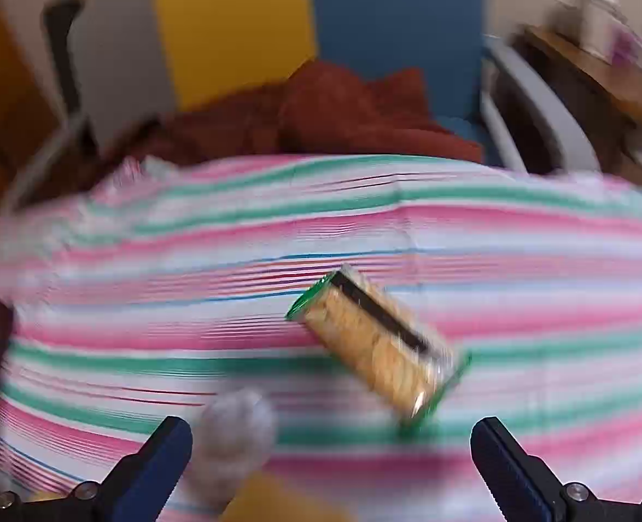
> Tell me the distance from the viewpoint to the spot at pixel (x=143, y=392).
8.1 inches
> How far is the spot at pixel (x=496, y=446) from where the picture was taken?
3.2 inches
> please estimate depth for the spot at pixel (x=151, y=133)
21.9 inches
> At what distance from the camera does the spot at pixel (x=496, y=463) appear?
3.1 inches
